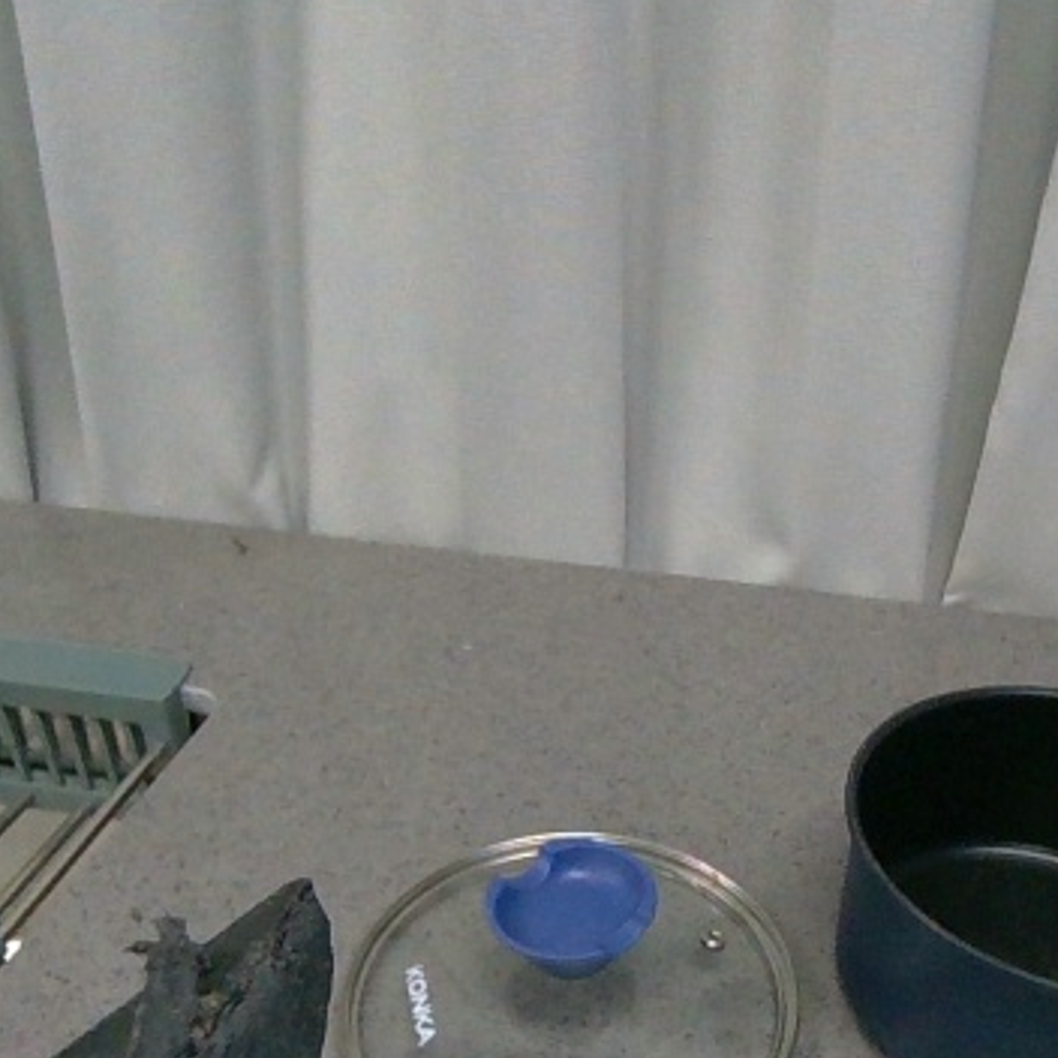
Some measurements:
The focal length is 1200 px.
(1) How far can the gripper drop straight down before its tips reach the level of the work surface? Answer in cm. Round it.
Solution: 28 centimeters
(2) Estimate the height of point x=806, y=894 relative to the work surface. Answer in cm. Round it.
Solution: 0 centimeters
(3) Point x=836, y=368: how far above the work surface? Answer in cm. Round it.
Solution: 14 centimeters
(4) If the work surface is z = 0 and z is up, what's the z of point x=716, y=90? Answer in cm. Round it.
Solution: 27 centimeters
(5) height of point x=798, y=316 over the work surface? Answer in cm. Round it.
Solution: 17 centimeters
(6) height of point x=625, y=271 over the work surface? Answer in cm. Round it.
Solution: 18 centimeters
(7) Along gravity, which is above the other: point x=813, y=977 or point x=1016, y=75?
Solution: point x=1016, y=75
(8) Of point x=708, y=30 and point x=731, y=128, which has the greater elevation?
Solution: point x=708, y=30
